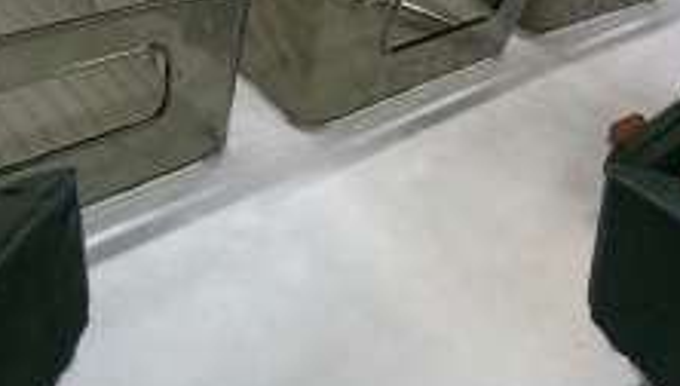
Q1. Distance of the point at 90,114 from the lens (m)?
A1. Roughly 0.261 metres

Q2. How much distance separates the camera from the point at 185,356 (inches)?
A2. Roughly 7.8 inches

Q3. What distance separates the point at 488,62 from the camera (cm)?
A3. Roughly 36.2 centimetres

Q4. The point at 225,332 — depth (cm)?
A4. Roughly 20.6 centimetres

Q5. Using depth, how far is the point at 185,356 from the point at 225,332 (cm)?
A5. Roughly 1.5 centimetres

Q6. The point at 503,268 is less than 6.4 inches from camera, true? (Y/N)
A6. N

